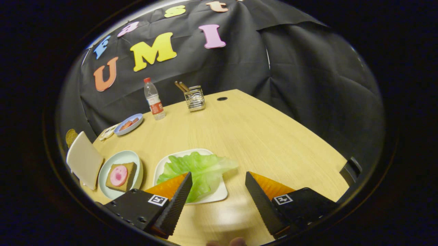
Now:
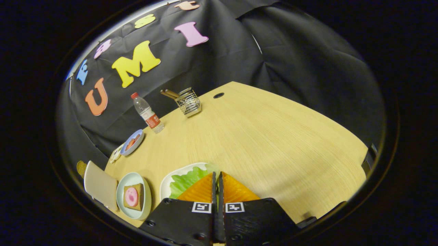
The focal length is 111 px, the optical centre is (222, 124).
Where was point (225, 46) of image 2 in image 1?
[239, 55]
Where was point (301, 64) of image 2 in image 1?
[303, 85]
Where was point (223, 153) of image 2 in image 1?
[221, 145]
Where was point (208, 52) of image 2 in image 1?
[222, 57]
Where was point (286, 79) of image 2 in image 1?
[285, 96]
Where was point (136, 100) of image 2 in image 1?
[147, 85]
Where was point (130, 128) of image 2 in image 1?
[128, 111]
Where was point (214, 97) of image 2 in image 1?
[217, 99]
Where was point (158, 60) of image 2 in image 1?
[175, 54]
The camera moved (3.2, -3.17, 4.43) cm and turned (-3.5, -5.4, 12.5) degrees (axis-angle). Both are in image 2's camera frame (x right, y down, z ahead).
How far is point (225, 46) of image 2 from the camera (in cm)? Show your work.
Match in image 1: (239, 55)
Lens distortion: too large to triangulate
Estimated depth ≈ 61.9 cm
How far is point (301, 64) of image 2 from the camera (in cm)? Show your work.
Match in image 1: (303, 85)
Lens distortion: too large to triangulate
Estimated depth ≈ 40.5 cm
